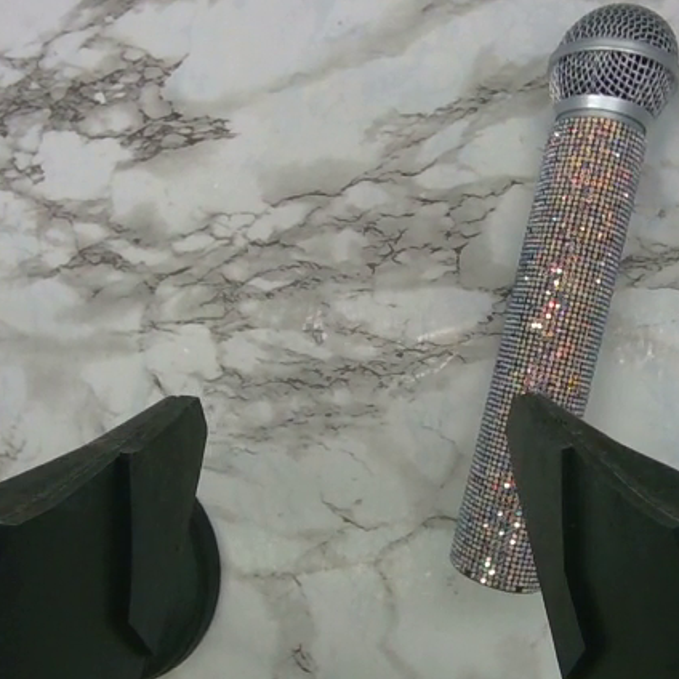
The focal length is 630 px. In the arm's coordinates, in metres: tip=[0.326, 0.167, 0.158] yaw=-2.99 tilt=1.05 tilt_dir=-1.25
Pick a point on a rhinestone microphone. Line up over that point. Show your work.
Rhinestone microphone: at (617, 60)
Going straight down, the gripper lands at: (453, 416)
Error right in the image ≈ 0.075 m
Error up in the image ≈ 0.133 m
Image right, in the arm's axes = (cos(yaw), sin(yaw)) = (cos(-2.99), sin(-2.99)) = (-0.989, -0.151)
Image up, in the arm's axes = (-sin(yaw), cos(yaw)) = (0.151, -0.989)
Move = error right * image right + error up * image up = 0.075 * (-0.989, -0.151) + 0.133 * (0.151, -0.989) = (-0.054, -0.143) m
New position = tip + move = (0.326, 0.167) + (-0.054, -0.143) = (0.272, 0.024) m
Distance to move = sqrt((-0.054)^2 + (-0.143)^2) = 0.153 m
Lined up before moving (within 0.02 m)? 0.153 >= 0.02, so no
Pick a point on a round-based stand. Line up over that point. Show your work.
Round-based stand: at (196, 599)
Going straight down, the gripper lands at: (453, 416)
Error right in the image ≈ -0.124 m
Error up in the image ≈ -0.086 m
Image right, in the arm's axes = (cos(yaw), sin(yaw)) = (cos(-2.99), sin(-2.99)) = (-0.989, -0.151)
Image up, in the arm's axes = (-sin(yaw), cos(yaw)) = (0.151, -0.989)
Move = error right * image right + error up * image up = -0.124 * (-0.989, -0.151) + (-0.086) * (0.151, -0.989) = (0.110, 0.104) m
New position = tip + move = (0.326, 0.167) + (0.110, 0.104) = (0.436, 0.271) m
Distance to move = sqrt(0.110^2 + 0.104^2) = 0.151 m
Lined up before moving (within 0.02 m)? 0.151 >= 0.02, so no
